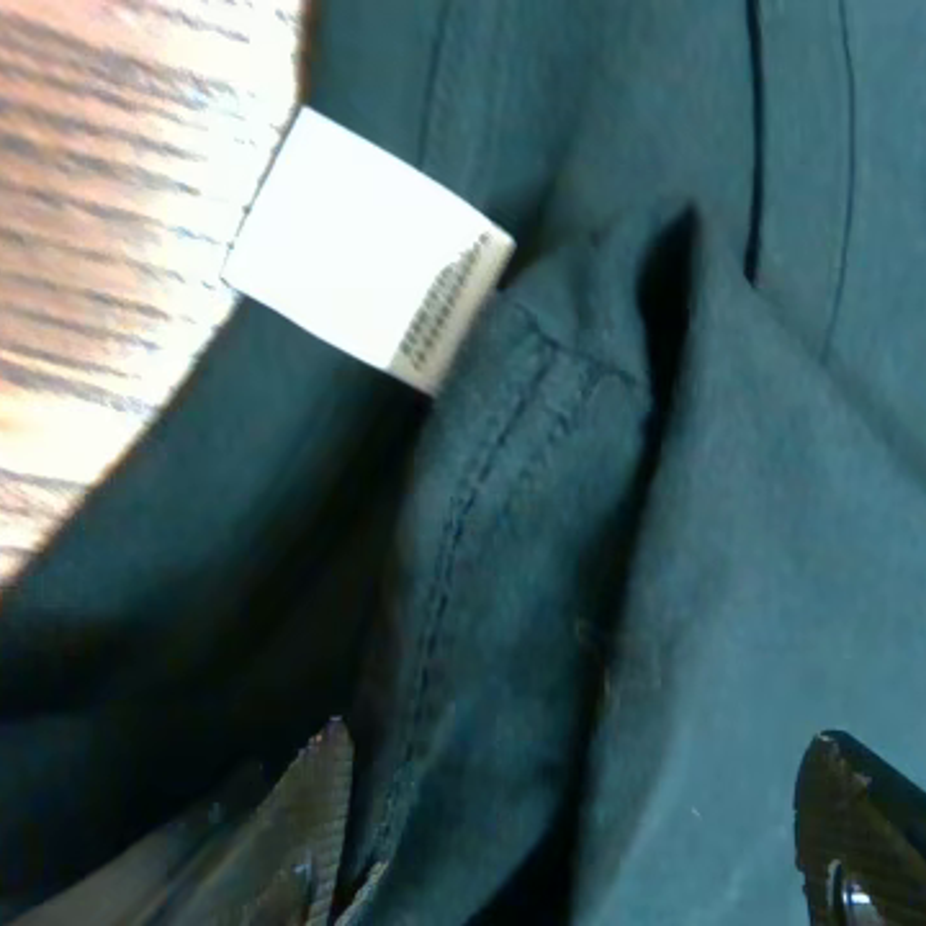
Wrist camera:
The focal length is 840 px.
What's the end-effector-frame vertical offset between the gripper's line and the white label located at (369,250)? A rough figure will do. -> 0.05 m up
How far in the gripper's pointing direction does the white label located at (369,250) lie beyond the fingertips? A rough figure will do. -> 0.05 m
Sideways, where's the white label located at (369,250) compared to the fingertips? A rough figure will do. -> 0.03 m left
